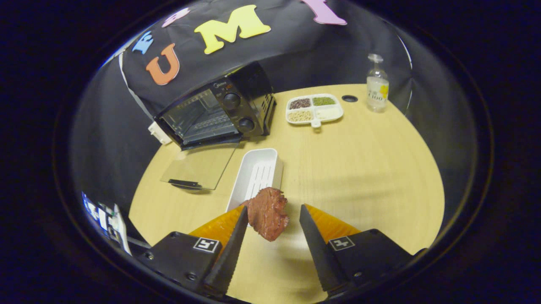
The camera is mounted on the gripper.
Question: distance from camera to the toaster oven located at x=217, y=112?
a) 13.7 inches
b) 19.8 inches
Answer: b

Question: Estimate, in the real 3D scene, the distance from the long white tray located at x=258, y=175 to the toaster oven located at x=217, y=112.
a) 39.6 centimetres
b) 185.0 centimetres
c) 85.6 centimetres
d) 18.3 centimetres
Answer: a

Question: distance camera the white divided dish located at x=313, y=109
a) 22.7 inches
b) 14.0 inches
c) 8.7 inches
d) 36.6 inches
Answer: b

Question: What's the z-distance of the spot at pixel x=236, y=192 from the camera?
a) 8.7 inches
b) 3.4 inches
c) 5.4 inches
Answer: a

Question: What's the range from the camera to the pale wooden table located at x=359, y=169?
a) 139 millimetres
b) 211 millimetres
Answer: b

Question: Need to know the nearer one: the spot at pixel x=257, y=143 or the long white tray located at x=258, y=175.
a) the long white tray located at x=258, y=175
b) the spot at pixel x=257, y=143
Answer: a

